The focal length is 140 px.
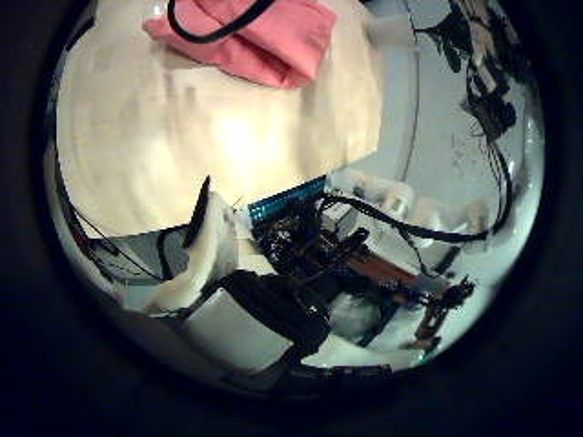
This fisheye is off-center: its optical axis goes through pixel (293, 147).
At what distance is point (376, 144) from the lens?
0.709 meters

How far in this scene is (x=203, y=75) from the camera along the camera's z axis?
0.191 m

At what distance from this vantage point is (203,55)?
0.515ft

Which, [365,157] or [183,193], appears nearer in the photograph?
[183,193]

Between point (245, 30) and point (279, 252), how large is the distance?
83.8 cm

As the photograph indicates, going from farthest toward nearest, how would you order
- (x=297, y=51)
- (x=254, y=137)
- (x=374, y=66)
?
1. (x=374, y=66)
2. (x=254, y=137)
3. (x=297, y=51)

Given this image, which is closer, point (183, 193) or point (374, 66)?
point (183, 193)

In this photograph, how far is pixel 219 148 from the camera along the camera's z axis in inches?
9.47

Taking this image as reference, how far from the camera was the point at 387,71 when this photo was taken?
35.49 inches

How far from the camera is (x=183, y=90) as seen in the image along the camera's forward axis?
0.177 metres

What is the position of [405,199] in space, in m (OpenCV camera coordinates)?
(0.328, 0.152, 0.317)

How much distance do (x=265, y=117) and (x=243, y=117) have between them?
47 mm

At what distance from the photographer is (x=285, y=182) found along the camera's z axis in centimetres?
36.2

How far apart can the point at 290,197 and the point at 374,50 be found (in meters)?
0.763

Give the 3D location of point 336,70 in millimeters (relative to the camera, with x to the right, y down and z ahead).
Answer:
(132, -240, 382)

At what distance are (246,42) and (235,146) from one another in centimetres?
19.0

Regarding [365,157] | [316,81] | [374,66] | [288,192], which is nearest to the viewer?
[316,81]

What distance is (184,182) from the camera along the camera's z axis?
210 millimetres

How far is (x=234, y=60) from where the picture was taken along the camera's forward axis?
0.191 m

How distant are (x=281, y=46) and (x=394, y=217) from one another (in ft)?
1.549

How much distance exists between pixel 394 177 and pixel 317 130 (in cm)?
111.2

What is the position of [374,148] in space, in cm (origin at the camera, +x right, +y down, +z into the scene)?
(45.1, 0.5, 70.3)

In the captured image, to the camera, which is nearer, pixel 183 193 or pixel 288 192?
pixel 183 193
